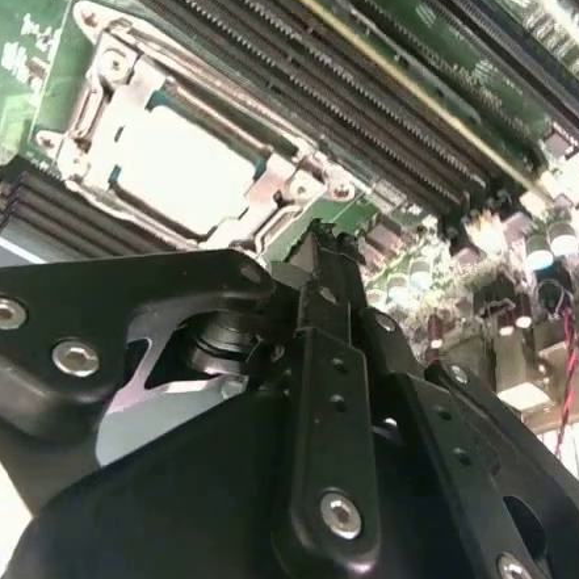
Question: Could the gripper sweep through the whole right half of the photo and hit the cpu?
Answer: No

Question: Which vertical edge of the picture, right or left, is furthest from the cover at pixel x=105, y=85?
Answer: Right

